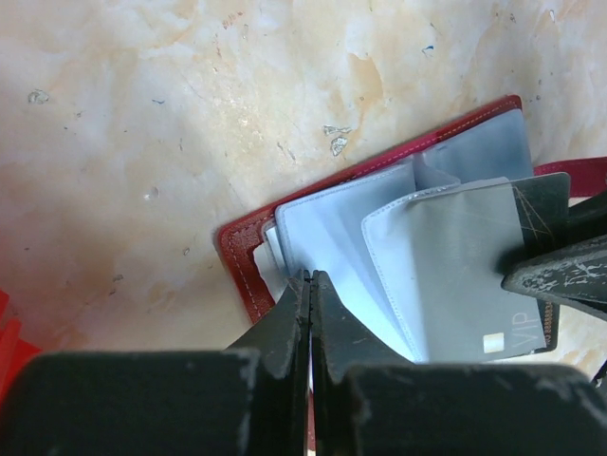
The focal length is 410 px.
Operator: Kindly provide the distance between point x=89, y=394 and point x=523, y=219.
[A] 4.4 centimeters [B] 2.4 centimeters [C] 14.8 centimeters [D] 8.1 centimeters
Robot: C
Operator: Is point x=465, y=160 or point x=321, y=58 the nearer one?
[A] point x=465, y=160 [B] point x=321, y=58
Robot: B
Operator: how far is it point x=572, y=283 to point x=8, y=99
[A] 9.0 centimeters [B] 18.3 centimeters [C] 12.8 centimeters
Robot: B
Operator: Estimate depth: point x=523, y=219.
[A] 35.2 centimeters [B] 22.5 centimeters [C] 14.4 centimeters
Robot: C
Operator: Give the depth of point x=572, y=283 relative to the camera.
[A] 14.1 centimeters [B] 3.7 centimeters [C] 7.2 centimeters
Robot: A
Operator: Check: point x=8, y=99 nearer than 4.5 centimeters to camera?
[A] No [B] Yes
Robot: A
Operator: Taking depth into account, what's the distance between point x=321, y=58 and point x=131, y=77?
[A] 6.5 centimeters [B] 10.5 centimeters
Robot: A
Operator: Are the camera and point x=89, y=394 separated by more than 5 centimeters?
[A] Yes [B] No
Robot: B
